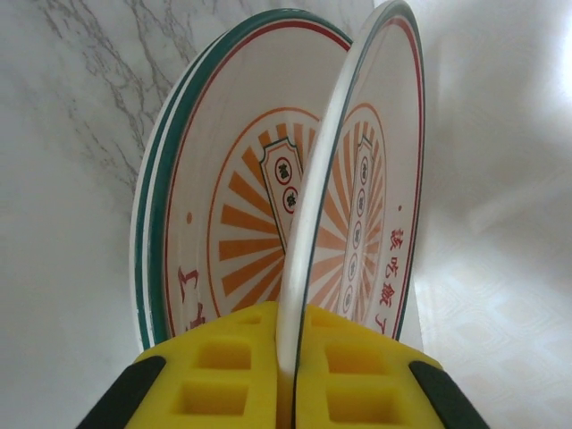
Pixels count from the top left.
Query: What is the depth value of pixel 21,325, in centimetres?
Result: 9.0 cm
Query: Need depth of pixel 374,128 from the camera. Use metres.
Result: 0.149 m
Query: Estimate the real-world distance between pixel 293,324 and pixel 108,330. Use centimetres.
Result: 7.2 cm
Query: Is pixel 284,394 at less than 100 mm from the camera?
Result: yes
